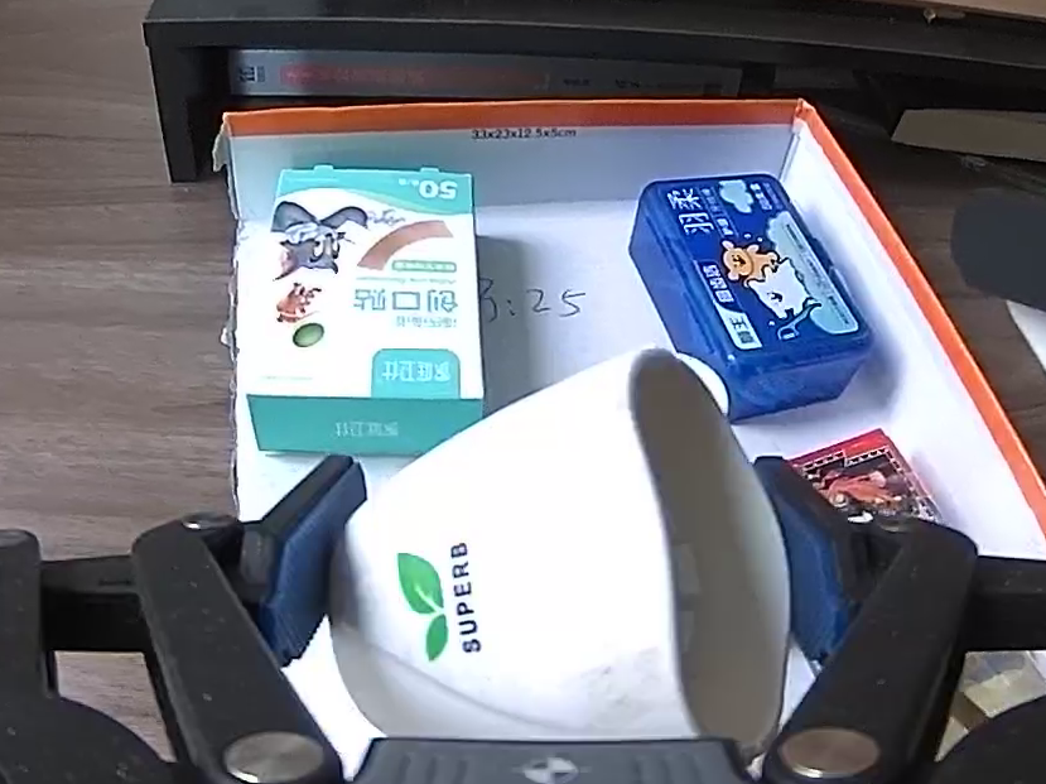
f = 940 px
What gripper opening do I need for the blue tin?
6.3 centimeters.

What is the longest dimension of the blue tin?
9.2 centimeters.

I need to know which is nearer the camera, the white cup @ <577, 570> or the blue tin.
The white cup.

